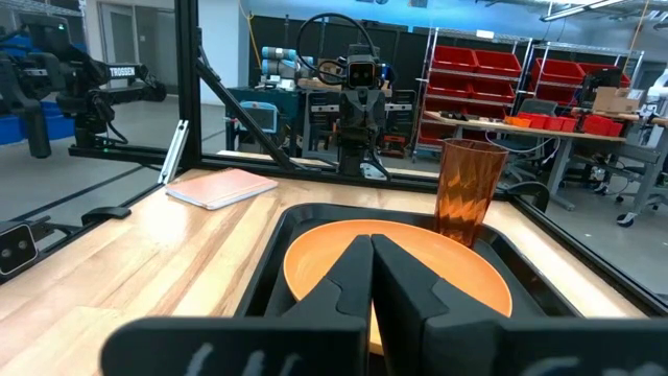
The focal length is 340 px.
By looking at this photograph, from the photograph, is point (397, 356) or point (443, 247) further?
point (443, 247)

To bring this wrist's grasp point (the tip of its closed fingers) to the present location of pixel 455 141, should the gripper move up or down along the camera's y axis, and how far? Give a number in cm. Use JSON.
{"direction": "up", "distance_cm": 9.0}

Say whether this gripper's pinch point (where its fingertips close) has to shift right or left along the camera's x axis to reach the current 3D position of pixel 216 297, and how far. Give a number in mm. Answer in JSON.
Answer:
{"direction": "left", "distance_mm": 138}

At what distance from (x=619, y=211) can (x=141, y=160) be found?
169.30 inches

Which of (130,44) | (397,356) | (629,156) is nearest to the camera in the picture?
(397,356)

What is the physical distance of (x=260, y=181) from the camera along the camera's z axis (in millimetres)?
687

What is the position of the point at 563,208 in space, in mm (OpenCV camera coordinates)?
(2279, 189, 3362)

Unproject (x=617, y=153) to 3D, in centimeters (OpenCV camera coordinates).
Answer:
(262.7, -34.0, 312.1)

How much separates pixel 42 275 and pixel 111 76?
549mm

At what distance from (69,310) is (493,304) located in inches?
16.53

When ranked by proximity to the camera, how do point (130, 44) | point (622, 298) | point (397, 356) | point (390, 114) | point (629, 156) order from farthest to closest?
point (130, 44) → point (629, 156) → point (390, 114) → point (622, 298) → point (397, 356)

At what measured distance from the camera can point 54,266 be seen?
0.376 m

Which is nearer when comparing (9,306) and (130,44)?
(9,306)

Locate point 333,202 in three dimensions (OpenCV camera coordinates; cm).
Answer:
(-0.5, 2.4, 64.5)

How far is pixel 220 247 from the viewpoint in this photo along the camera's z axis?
454mm

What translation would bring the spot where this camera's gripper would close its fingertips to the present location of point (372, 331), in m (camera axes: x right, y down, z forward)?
(0.021, 0.105, 0.185)

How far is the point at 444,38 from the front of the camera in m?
3.858

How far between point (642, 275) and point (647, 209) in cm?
182.6

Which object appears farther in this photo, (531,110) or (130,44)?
(130,44)

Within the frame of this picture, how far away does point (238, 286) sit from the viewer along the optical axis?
0.380 meters

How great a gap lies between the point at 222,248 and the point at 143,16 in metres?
5.512

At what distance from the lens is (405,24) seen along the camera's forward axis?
445.3 cm

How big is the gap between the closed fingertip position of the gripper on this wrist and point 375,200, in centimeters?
57.3

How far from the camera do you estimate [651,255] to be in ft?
8.465

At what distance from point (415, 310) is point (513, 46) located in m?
4.627

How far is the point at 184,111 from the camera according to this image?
70.3 cm

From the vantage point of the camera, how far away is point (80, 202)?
8.089 feet
